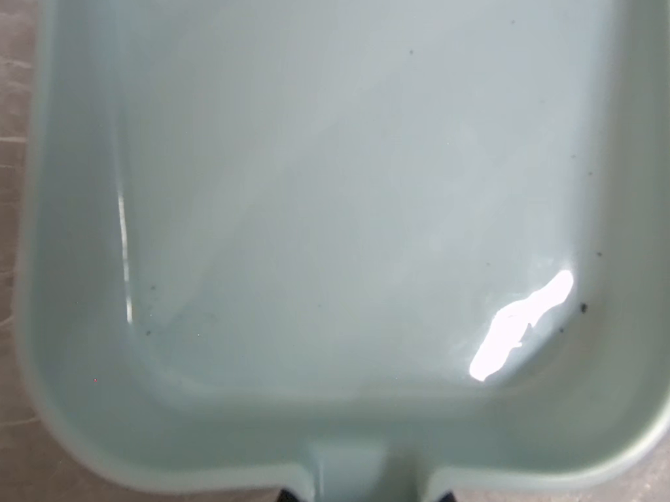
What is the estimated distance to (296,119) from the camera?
0.10 meters

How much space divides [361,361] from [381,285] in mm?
16

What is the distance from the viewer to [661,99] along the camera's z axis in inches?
3.39

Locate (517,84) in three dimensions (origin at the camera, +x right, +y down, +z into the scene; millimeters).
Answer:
(41, -35, 94)

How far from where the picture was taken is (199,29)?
3.83 inches

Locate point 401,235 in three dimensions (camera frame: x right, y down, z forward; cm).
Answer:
(1.5, -0.3, 9.7)

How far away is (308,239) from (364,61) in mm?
39

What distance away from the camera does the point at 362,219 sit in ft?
0.32

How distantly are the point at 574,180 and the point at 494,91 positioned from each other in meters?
0.03

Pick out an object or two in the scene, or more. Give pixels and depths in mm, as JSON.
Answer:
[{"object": "empty pale teal plastic dustpan", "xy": [350, 168], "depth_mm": 97}]

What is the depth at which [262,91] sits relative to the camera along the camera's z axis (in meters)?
0.10

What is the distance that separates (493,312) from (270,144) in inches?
2.38

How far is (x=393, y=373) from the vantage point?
97mm

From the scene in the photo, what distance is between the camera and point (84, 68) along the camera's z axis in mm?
95

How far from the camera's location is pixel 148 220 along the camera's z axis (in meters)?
0.10
